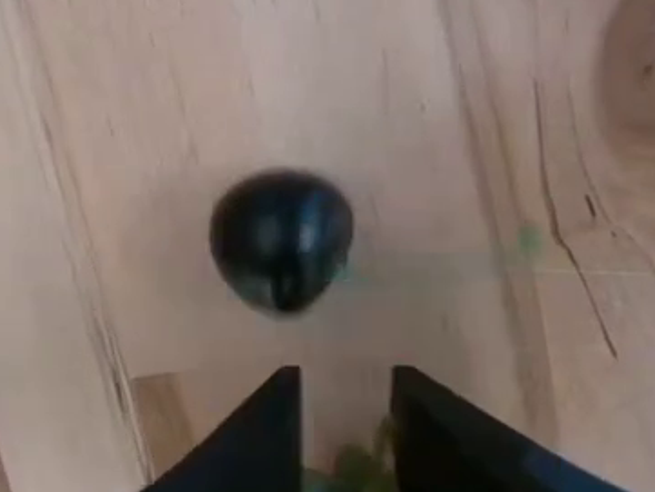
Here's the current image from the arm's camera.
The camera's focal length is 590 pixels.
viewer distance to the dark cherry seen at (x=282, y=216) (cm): 10.0
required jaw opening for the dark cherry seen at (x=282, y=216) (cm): 2.5
